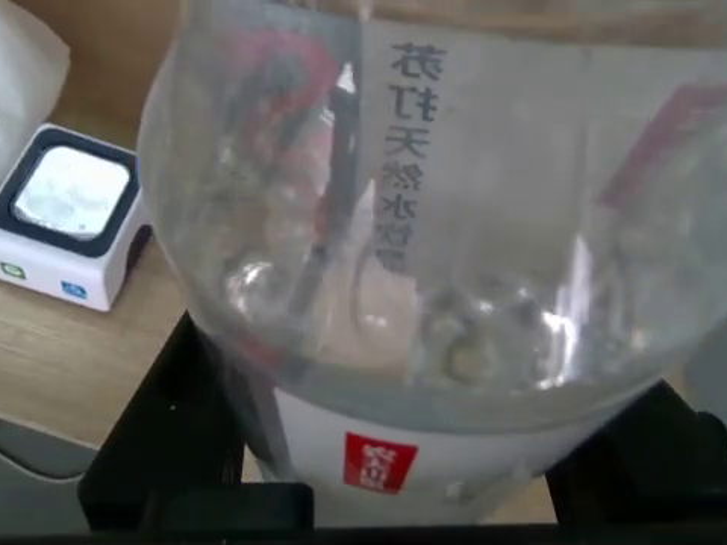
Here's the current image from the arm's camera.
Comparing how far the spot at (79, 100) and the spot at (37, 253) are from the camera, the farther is the spot at (79, 100).
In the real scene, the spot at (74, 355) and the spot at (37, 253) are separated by 7.6 centimeters, point to point.
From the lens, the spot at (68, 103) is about 39.8 centimeters away.
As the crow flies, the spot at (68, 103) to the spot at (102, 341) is 20.9 centimeters.
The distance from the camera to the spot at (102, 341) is 34.8 centimeters.
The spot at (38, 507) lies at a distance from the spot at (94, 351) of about 69.1 centimeters.
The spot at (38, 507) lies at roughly 81.0 centimeters from the camera.
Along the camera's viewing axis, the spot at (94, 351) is 34.4 centimeters out.
